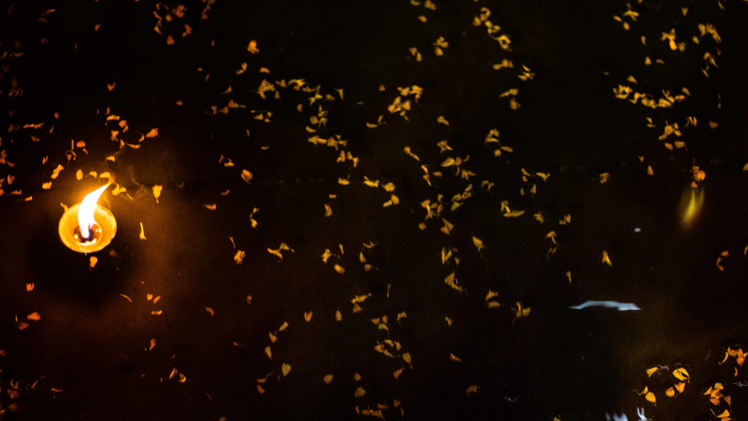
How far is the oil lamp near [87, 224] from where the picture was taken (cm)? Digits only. 49.0
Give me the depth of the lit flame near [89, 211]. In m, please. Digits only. 0.492
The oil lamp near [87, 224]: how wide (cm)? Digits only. 6.0
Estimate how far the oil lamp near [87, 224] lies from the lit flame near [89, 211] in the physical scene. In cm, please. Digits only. 1.4
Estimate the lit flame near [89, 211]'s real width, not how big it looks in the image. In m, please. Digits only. 0.016
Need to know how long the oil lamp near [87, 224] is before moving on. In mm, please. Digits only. 84
